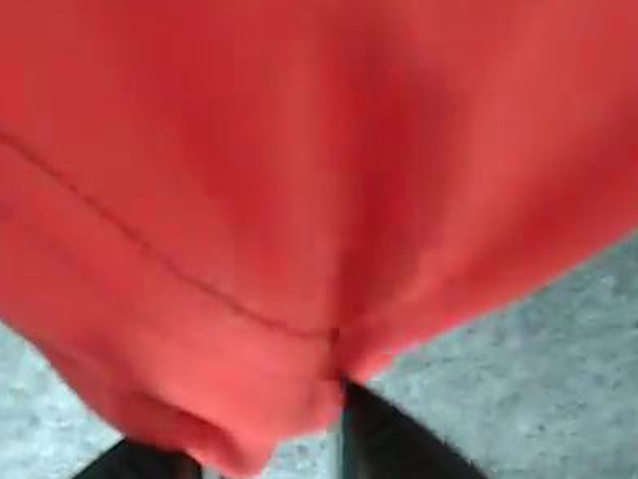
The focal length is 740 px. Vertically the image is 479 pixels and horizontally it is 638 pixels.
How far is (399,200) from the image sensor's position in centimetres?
10.6

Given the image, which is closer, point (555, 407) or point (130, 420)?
point (130, 420)

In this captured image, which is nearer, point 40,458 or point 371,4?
point 371,4

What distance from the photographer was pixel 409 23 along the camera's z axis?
9.2 centimetres

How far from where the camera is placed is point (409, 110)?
9.9cm

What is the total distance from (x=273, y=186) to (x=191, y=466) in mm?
44

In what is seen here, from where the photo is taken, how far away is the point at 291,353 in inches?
4.59

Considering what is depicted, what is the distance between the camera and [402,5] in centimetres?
9.1

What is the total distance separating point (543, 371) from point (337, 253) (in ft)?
0.219

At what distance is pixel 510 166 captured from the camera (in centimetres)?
10.8

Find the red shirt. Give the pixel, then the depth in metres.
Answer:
(256, 128), 0.095 metres

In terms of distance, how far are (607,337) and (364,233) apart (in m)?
0.070

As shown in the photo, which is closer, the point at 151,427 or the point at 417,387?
the point at 151,427

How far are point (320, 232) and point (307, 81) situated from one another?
2.3 cm

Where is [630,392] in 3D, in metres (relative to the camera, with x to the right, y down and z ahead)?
(0.069, 0.034, 0.167)

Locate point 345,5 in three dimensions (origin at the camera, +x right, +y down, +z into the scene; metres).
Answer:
(0.003, -0.027, 0.089)

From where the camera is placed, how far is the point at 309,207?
103 millimetres

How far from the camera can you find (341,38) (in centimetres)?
9.1
